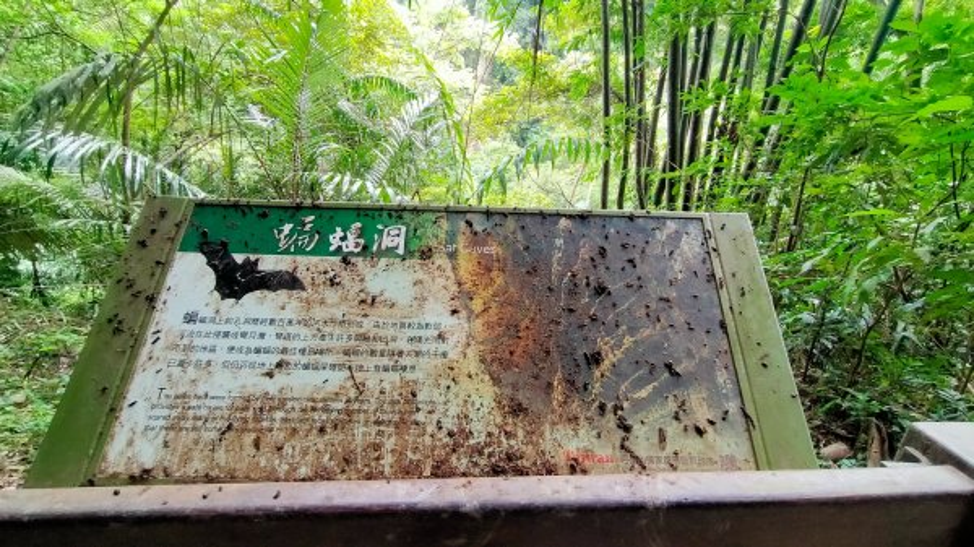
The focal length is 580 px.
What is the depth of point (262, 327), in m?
1.04
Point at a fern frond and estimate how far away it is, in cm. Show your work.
Location: (107, 161)
Opposite edges: (26, 135), (205, 193)
Span in the image = √((205 - 26)² + (193 - 135)²) = 188 px
Physical span ≈ 68.7 cm
Distance = focal length · physical span / span in the image = 580 · 68.7 / 188 = 211.9 cm
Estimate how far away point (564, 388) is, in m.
1.01
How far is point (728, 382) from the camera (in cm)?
102.1
